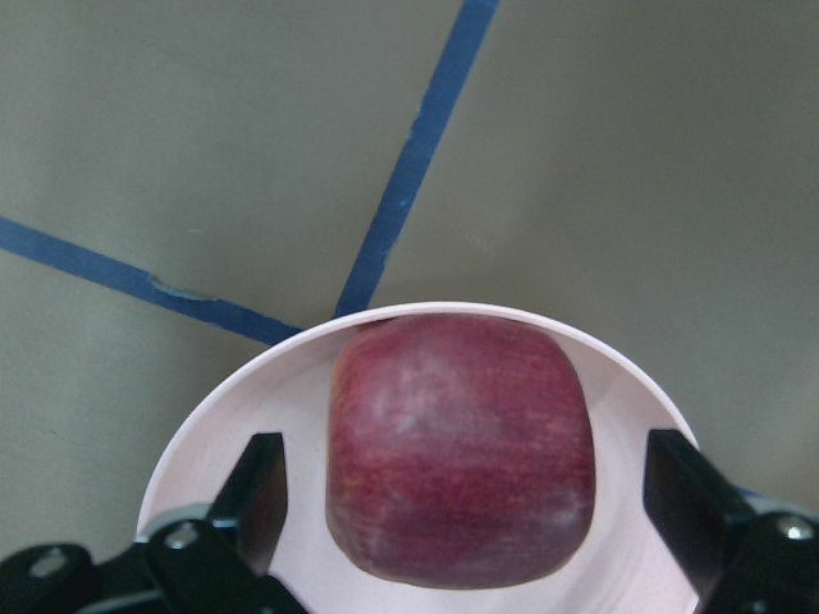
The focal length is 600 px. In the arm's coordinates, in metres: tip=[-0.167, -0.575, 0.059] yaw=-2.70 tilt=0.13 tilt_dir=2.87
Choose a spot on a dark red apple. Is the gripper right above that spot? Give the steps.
Dark red apple: pixel (462, 457)
Going straight down, the gripper lands at: (463, 449)
Gap right in the image ≈ -0.003 m
Gap up in the image ≈ 0.012 m
Image right, in the arm's axes = (cos(yaw), sin(yaw)) = (cos(-2.70), sin(-2.70)) = (-0.904, -0.427)
Image up, in the arm's axes = (-sin(yaw), cos(yaw)) = (0.427, -0.904)
Move = gap right * image right + gap up * image up = -0.003 * (-0.904, -0.427) + 0.012 * (0.427, -0.904) = (0.008, -0.010) m
Target = tip + move = (-0.167, -0.575) + (0.008, -0.010) = (-0.159, -0.585) m
Length of the move = sqrt(0.008^2 + (-0.010)^2) = 0.013 m
Lined up (within 0.02 m)? 0.013 < 0.02, so yes
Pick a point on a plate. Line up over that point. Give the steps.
Plate: pixel (621, 572)
Going straight down, the gripper lands at: (463, 449)
Gap right in the image ≈ 0.070 m
Gap up in the image ≈ -0.086 m
Image right, in the arm's axes = (cos(yaw), sin(yaw)) = (cos(-2.70), sin(-2.70)) = (-0.904, -0.427)
Image up, in the arm's axes = (-sin(yaw), cos(yaw)) = (0.427, -0.904)
Move = gap right * image right + gap up * image up = 0.070 * (-0.904, -0.427) + (-0.086) * (0.427, -0.904) = (-0.100, 0.048) m
Target = tip + move = (-0.167, -0.575) + (-0.100, 0.048) = (-0.267, -0.527) m
Length of the move = sqrt((-0.100)^2 + 0.048^2) = 0.111 m
Lined up already (within 0.02 m)? 0.111 >= 0.02, so no
